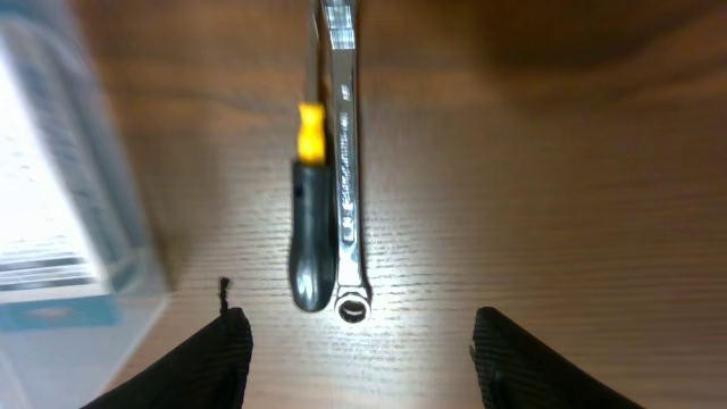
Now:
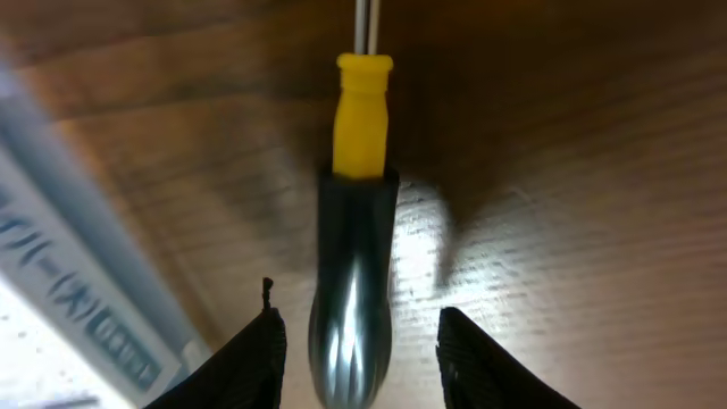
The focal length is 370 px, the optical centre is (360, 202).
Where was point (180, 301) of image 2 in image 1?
[145, 218]
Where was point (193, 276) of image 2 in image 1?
[160, 202]
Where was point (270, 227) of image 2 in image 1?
[216, 179]
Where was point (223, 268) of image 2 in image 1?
[181, 200]
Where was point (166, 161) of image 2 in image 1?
[163, 128]
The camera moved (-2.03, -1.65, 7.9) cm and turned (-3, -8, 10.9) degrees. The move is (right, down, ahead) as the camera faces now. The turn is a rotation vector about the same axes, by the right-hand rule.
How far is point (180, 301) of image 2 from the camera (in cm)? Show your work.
Same point in image 1: (145, 218)
Lens distortion: small
Without the rotation = (145, 218) rotated by (3, 8, -10.9) degrees = (214, 231)
Disparity in y = 231 - 301 = -70 px
Pixels from centre = 231 - 202 = 29 px
Depth = (focal length × move down - pixels from centre × move ahead) / disparity = (370 × (-1.65) - 29 × 7.9) / (-70) = (-610.5 - 229.1) / (-70) = -839.6 / (-70) = 12.0 cm
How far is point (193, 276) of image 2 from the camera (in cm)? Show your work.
Same point in image 1: (160, 202)
Lens distortion: small
Without the rotation = (160, 202) rotated by (3, 8, -10.9) degrees = (224, 214)
Disparity in y = 214 - 276 = -62 px
Pixels from centre = 214 - 202 = 12 px
Depth = (focal length × move down - pixels from centre × move ahead) / disparity = (370 × (-1.65) - 12 × 7.9) / (-62) = (-610.5 - 94.8) / (-62) = -705.3 / (-62) = 11.4 cm
